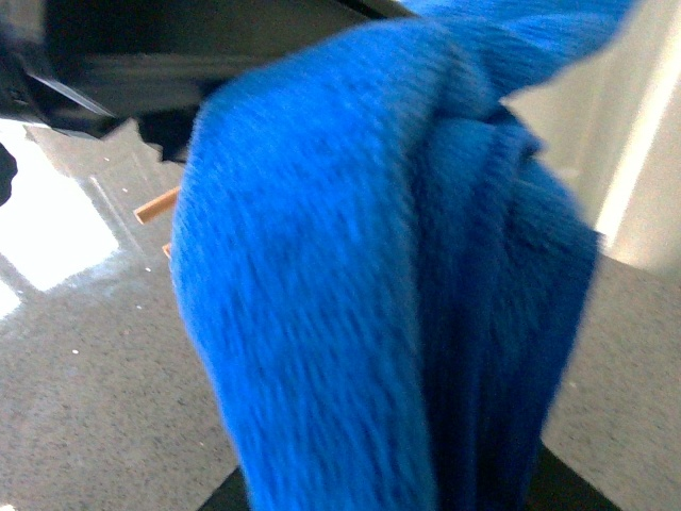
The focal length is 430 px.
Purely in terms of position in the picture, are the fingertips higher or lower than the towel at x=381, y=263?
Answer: The fingertips are lower in the picture.
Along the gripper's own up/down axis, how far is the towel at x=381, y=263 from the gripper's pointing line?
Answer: Jog 0.039 m up.
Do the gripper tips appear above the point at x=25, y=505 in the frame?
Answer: Yes.
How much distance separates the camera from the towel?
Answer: Roughly 0.061 m.
